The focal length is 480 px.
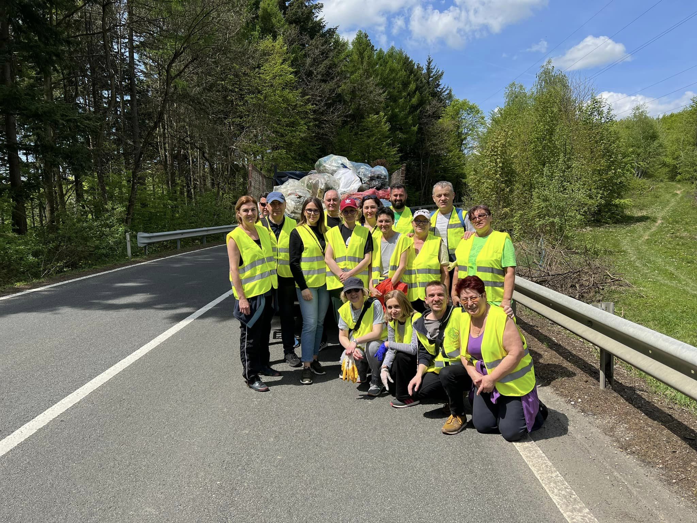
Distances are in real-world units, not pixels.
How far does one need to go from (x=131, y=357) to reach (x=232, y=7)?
20492 mm

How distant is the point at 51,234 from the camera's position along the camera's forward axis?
41.0 ft

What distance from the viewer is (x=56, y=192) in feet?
66.3

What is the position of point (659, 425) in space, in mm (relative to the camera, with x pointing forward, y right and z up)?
(3602, 2353, -1239)

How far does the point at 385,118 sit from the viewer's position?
131ft

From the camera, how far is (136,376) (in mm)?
4641

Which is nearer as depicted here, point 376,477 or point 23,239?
point 376,477

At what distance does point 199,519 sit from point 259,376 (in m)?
2.34

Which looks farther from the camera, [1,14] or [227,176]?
[227,176]

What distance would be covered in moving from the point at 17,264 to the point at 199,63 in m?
15.8

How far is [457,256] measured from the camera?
4770 millimetres

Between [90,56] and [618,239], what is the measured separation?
24949 mm

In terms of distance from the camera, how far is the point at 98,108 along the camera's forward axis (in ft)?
77.5

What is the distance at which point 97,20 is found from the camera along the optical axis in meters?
20.1

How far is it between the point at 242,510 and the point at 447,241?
3513 mm

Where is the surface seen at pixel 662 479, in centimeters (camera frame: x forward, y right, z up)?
(284, 187, -130)

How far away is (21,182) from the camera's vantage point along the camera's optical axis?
13609mm

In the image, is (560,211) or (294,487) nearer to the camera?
(294,487)

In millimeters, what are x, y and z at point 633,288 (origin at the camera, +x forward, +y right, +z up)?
(10312, 6185, -580)

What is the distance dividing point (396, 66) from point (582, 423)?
159ft

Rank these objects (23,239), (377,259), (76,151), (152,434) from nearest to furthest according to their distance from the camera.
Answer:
(152,434) → (377,259) → (23,239) → (76,151)

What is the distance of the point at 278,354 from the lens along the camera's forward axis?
223 inches

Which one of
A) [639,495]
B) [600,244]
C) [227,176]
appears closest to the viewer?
[639,495]
